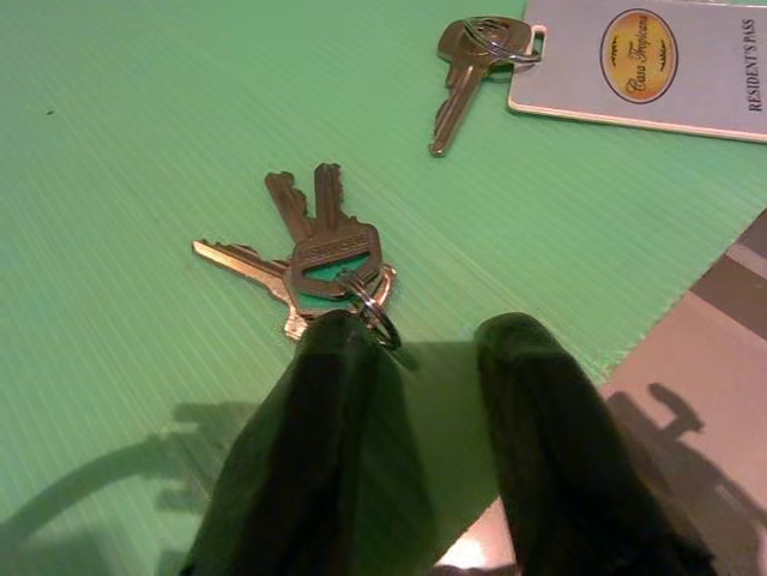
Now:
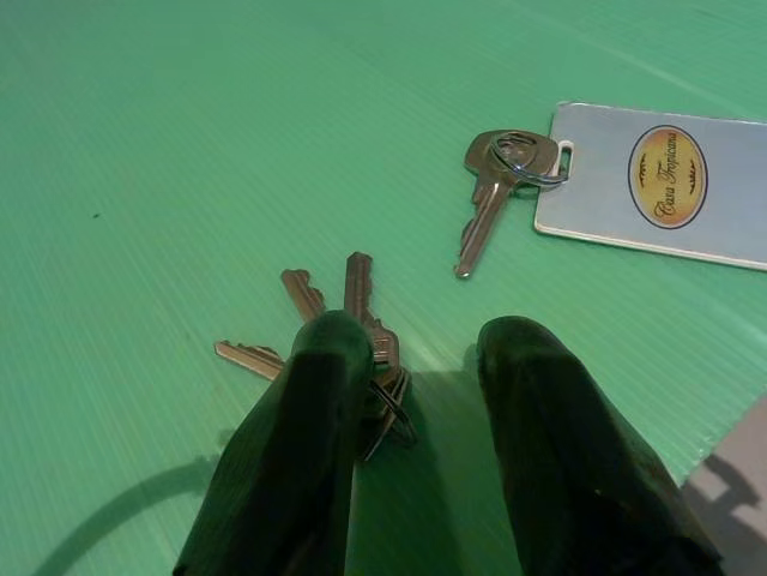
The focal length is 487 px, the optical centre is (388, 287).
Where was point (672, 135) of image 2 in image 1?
[644, 17]
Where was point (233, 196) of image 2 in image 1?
[201, 92]
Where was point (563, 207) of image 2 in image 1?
[536, 86]
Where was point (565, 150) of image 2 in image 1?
[537, 35]
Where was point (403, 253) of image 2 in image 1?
[377, 137]
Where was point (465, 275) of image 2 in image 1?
[439, 152]
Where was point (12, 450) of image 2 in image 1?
out of view
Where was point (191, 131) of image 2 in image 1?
[154, 32]
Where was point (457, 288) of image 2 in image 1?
[431, 165]
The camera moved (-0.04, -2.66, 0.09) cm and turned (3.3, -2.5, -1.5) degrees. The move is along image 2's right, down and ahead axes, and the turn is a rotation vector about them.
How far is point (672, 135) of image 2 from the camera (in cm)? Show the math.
Match in image 1: (644, 17)
Lens distortion: small
Without the rotation = (644, 17) rotated by (-3.3, 2.5, 1.5) degrees = (670, 54)
Disparity in y = 54 - 135 = -81 px
Pixels from centre = 54 - 287 = -233 px
Depth = (focal length * move down - pixels from centre * move ahead) / disparity = (487 * (-2.66) - (-233) * 0.09) / (-81) = (-1295.42 - (-20.97)) / (-81) = -1274.45 / (-81) = 15.7 cm
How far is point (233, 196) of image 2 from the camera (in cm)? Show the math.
Match in image 1: (201, 92)
Lens distortion: small
Without the rotation = (201, 92) rotated by (-3.3, 2.5, 1.5) degrees = (233, 122)
Disparity in y = 122 - 196 = -74 px
Pixels from centre = 122 - 287 = -165 px
Depth = (focal length * move down - pixels from centre * move ahead) / disparity = (487 * (-2.66) - (-165) * 0.09) / (-74) = (-1295.42 - (-14.85)) / (-74) = -1280.57 / (-74) = 17.3 cm
